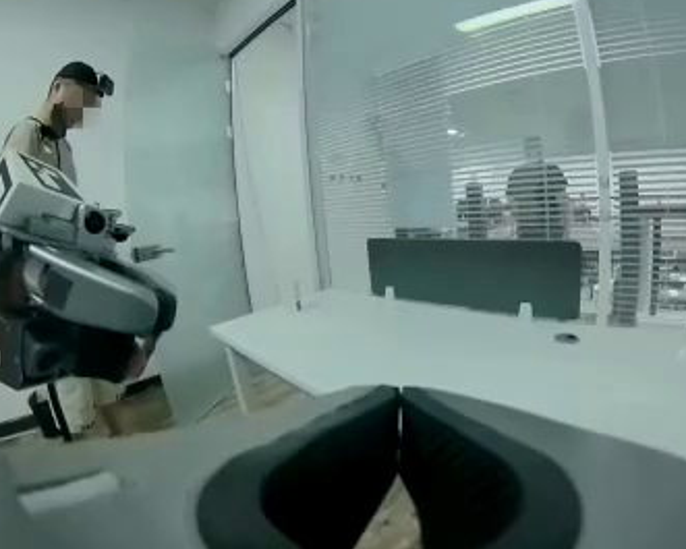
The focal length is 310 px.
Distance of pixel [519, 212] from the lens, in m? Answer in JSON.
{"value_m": 0.816}
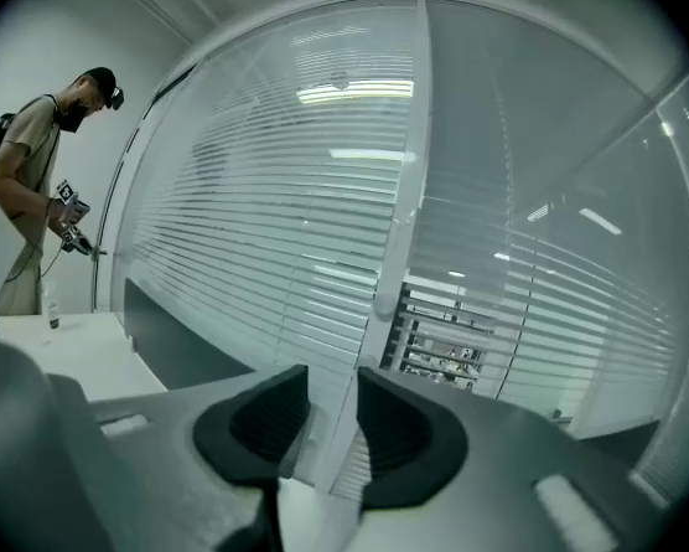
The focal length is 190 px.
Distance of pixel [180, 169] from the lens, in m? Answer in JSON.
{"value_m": 0.419}
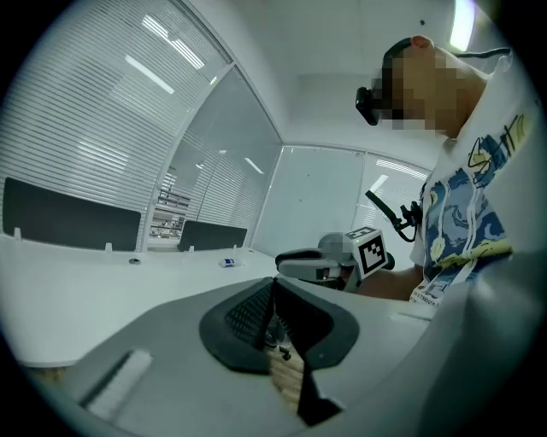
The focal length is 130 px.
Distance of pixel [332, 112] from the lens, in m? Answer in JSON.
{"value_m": 1.496}
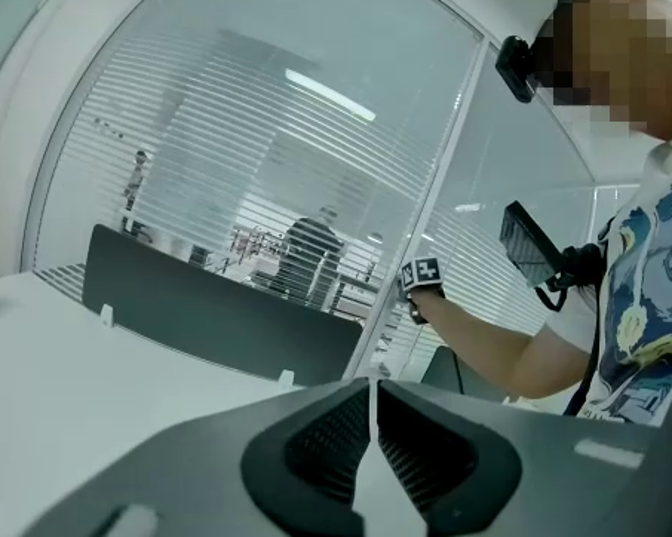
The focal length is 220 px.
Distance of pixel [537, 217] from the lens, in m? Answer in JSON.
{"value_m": 0.772}
